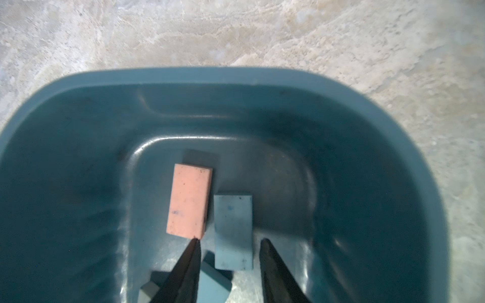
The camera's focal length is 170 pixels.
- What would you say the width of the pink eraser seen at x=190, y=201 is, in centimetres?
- Approx. 2.5cm
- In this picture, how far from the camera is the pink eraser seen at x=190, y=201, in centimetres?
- Approx. 11.3cm
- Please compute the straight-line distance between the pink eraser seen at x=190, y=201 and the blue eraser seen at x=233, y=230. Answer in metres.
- Approx. 0.033m
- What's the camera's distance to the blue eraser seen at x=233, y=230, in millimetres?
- Approx. 109mm
